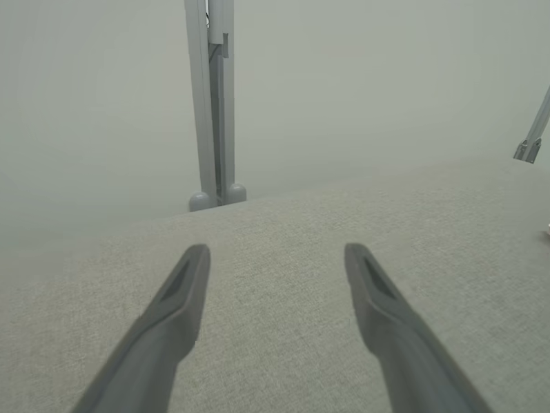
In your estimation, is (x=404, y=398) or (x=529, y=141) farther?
(x=529, y=141)

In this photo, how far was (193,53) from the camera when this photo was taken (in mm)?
530

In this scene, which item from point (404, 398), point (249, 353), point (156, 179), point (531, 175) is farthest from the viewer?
point (156, 179)

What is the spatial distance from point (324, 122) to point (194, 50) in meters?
0.278

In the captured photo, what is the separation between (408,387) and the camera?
0.061 m

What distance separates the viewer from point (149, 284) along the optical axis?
23.9 cm

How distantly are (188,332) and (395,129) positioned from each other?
2.534 feet

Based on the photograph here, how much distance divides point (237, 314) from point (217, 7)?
479mm

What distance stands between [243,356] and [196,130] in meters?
0.467

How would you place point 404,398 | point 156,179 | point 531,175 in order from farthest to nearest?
point 156,179 → point 531,175 → point 404,398

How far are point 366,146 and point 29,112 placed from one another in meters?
0.610

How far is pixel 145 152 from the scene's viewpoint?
56.2cm

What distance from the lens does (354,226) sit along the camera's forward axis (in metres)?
0.315

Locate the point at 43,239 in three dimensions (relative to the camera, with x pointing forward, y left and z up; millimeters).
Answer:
(545, 375, -53)

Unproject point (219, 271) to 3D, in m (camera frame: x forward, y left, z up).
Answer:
(0.255, 0.042, -0.050)

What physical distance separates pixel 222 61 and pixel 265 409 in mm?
523

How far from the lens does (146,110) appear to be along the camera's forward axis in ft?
1.750

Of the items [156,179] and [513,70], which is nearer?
[156,179]

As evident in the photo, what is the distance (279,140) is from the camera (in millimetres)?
666

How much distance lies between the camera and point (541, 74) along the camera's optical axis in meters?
0.859

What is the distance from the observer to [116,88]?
502 millimetres

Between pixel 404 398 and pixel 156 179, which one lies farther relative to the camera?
pixel 156 179

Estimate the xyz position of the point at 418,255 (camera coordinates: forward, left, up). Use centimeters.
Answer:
(27.6, -12.0, -4.1)
